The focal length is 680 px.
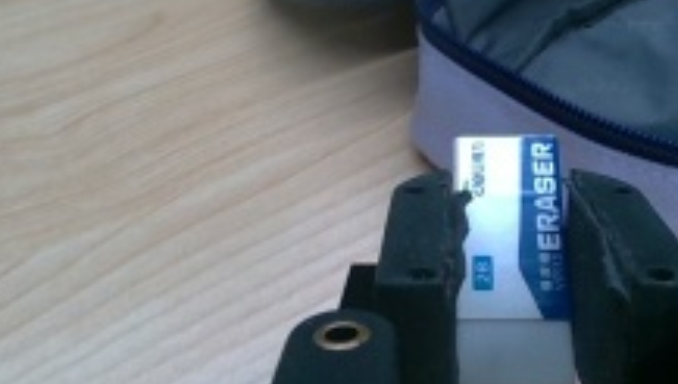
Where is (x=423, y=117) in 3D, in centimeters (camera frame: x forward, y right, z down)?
(19.1, 2.4, -2.1)

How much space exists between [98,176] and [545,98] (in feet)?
0.450

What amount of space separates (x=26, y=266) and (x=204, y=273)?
4.8 centimetres

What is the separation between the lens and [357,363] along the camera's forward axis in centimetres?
6.7

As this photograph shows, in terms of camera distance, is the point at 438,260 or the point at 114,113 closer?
the point at 438,260

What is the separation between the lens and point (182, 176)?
0.212 m

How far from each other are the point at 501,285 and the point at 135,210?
136 mm

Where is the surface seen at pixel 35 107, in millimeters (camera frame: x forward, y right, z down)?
(241, -98, -28)

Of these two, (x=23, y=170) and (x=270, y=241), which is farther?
(x=23, y=170)

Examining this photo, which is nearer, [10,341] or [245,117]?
[10,341]

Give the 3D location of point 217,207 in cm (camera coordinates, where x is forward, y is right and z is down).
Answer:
(20.3, -3.4, 0.4)

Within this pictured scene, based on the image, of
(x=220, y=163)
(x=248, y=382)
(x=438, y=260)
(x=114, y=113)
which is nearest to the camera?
(x=438, y=260)

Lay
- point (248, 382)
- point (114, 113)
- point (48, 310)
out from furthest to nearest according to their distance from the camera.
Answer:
point (114, 113) → point (48, 310) → point (248, 382)

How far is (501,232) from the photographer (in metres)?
0.100

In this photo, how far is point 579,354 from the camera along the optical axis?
0.288 ft

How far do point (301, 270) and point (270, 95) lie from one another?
2.91 inches

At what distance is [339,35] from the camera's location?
25.3cm

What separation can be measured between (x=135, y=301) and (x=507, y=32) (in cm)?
14.4

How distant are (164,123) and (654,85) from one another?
15.9 centimetres

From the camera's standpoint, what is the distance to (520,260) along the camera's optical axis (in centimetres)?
9.6

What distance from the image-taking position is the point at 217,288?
183 mm

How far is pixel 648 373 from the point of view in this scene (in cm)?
7.1

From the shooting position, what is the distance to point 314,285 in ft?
0.593
